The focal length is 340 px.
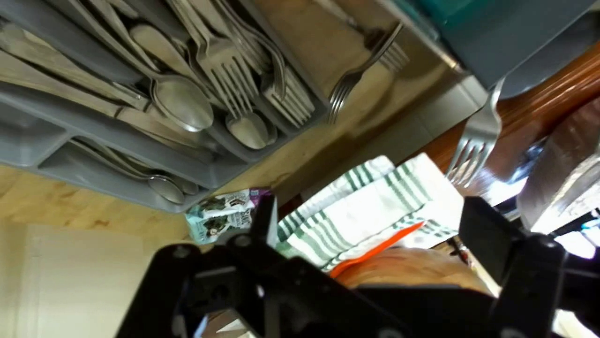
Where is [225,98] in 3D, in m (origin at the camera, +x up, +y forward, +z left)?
(0.074, 0.351, 0.079)

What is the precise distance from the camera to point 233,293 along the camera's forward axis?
0.378 ft

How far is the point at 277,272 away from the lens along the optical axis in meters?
0.091

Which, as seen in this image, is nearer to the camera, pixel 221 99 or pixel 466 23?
pixel 466 23

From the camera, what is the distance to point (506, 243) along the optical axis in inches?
4.93

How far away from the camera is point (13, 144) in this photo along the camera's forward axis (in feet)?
1.038

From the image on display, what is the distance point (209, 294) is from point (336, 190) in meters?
0.322

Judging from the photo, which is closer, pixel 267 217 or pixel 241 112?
pixel 267 217

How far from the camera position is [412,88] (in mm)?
507

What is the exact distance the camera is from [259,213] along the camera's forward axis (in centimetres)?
13.5

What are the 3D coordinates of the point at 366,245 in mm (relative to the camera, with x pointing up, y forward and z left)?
(-98, 448, -83)

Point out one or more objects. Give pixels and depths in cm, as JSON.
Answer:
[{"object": "dryer", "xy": [492, 44], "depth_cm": 27.6}, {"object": "bowl", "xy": [417, 267], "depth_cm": 43.5}, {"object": "fork", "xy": [484, 125], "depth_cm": 29.3}, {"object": "side holder", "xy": [551, 61], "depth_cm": 28.4}, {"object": "towel", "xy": [365, 207], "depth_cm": 40.7}, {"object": "brown bench", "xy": [543, 100], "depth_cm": 34.3}]

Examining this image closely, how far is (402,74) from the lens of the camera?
47.5 centimetres

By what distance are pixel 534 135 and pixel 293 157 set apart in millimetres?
315

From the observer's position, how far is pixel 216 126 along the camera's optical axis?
0.375 m

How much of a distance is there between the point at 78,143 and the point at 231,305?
1.092 feet

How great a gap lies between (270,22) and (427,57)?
9.37 inches

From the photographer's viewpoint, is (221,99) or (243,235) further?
(221,99)
